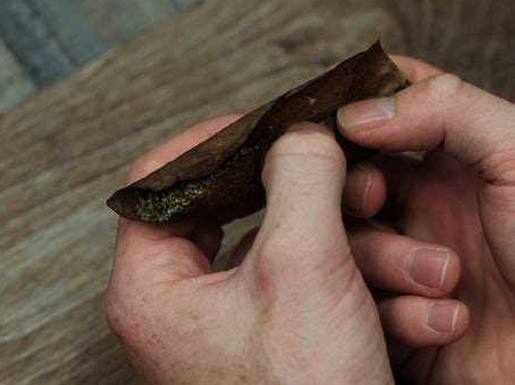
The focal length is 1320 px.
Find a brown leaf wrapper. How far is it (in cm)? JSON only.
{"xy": [250, 143], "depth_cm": 38.6}
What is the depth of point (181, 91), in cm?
51.2
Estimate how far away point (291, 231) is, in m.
0.36
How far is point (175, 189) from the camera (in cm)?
38.7
